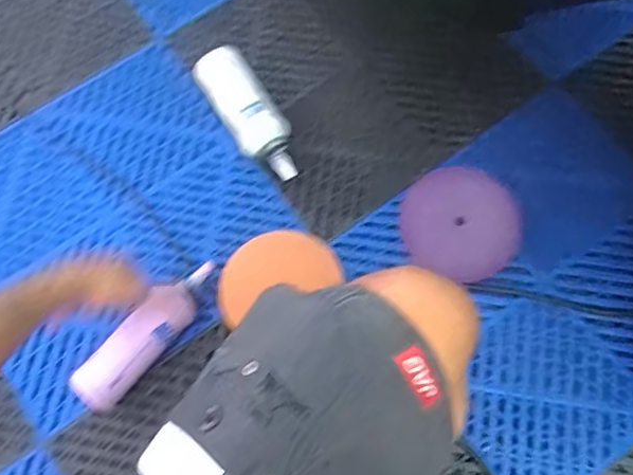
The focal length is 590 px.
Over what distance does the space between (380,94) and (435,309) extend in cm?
45.3

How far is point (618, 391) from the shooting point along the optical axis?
0.709 m

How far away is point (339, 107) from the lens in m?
0.841

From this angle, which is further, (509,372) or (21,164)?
(21,164)

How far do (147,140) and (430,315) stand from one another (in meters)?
0.548

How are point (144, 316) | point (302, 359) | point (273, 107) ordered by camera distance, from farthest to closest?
1. point (273, 107)
2. point (144, 316)
3. point (302, 359)

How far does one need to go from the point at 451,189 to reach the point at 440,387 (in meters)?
0.381

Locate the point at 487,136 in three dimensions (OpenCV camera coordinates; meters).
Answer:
(0.232, -0.137, 0.797)

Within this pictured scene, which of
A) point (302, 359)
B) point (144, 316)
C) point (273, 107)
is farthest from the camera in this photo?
point (273, 107)

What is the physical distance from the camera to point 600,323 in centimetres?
72.9

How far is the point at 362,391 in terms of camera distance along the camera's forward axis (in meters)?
0.411

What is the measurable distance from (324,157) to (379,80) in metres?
0.137

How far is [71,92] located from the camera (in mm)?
881

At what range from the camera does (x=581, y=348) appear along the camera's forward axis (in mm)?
723

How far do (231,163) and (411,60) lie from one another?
29.3 cm

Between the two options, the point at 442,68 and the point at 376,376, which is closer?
the point at 376,376

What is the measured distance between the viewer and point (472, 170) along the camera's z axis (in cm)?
77.8

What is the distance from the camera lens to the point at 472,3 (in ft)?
2.628

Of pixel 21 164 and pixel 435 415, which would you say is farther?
pixel 21 164

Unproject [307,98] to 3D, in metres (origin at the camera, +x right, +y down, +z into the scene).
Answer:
(-0.013, -0.201, 0.850)

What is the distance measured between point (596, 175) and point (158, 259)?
0.582m

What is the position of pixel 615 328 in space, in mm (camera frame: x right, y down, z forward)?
(369, 112, 725)

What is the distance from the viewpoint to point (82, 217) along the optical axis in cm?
81.0
